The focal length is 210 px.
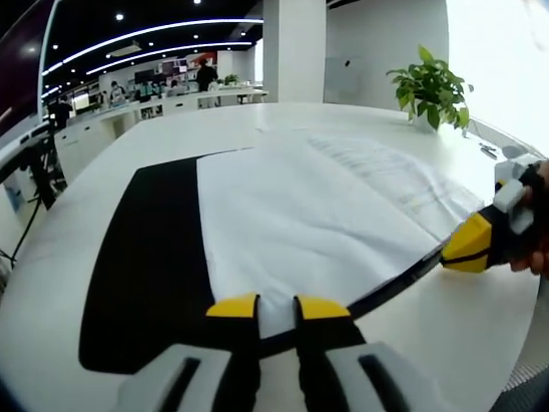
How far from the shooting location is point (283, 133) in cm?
45.5

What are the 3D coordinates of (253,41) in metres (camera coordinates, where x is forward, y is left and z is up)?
(5.268, 0.683, 5.288)

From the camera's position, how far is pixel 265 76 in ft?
8.846

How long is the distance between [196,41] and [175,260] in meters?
7.134

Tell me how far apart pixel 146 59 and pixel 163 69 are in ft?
6.740

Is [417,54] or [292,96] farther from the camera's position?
[292,96]

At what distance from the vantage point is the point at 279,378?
0.273 ft

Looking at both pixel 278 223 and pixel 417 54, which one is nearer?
pixel 278 223

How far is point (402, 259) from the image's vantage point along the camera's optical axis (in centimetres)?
14.0

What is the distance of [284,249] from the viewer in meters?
0.160

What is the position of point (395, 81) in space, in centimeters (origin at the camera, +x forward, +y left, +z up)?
(71.9, -54.9, 56.1)

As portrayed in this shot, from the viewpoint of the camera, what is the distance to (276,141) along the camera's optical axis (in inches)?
15.76

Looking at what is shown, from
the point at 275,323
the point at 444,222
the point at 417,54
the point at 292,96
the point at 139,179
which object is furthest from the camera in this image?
the point at 292,96

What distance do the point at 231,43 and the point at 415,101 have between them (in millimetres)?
6773

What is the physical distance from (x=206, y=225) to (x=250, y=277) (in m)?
0.074

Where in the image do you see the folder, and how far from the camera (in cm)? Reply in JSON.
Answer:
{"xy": [143, 251], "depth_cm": 15.6}

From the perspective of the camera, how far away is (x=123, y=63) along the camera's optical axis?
161.67 inches

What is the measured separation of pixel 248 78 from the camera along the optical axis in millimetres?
5937
